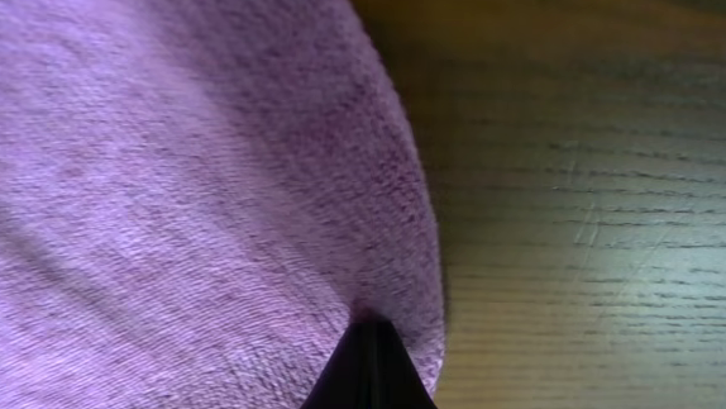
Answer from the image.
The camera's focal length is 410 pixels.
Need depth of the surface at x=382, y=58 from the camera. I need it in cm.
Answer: about 7.5 centimetres
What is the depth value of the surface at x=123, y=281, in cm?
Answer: about 9.3 centimetres
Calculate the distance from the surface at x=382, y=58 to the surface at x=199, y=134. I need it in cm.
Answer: about 3.8 centimetres
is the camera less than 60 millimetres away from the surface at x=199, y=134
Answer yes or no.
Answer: no
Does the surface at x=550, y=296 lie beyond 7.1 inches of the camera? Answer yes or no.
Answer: no
